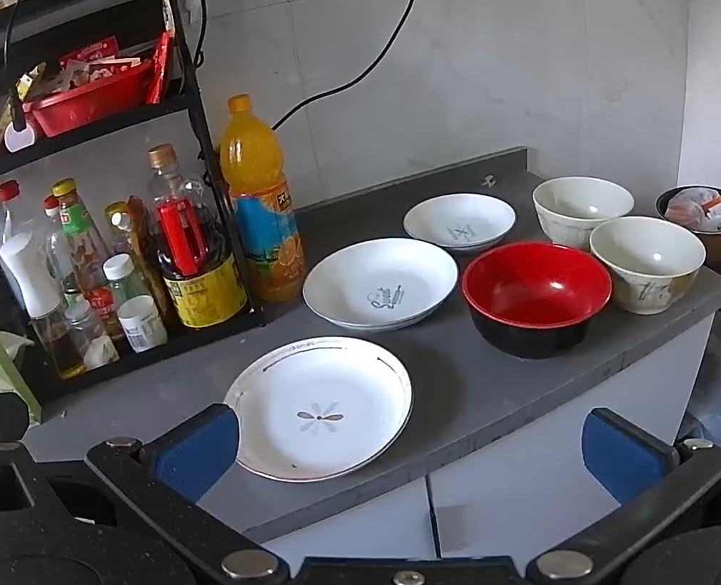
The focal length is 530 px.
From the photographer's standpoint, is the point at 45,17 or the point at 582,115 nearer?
the point at 45,17

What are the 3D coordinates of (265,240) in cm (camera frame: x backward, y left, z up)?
(-71.9, 13.0, 7.1)

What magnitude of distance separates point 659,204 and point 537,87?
16.76 inches

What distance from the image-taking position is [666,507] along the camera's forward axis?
6.2cm

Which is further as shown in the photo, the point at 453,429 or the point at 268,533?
the point at 453,429

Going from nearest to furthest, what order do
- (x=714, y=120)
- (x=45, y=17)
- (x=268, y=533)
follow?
1. (x=268, y=533)
2. (x=45, y=17)
3. (x=714, y=120)

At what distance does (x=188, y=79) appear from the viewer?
57.5cm

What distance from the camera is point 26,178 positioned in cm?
68.8

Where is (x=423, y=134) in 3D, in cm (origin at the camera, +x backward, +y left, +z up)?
(-93.8, -11.3, 28.9)

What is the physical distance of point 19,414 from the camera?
175 mm

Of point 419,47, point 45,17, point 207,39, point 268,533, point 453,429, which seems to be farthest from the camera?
point 419,47

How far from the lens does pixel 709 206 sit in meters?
1.011

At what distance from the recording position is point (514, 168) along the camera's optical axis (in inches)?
40.41

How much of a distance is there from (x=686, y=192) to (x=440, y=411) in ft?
3.114

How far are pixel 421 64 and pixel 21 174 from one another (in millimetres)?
692

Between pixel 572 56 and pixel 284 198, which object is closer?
pixel 284 198

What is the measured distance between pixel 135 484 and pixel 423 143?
935 mm

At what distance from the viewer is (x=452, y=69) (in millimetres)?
894

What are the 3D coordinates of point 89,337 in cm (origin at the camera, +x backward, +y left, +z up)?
(-66.0, 37.3, -6.2)

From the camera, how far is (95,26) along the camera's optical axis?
0.625 m

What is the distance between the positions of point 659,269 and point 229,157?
59.9cm

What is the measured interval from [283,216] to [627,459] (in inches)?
25.79

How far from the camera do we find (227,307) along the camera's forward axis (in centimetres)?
70.7
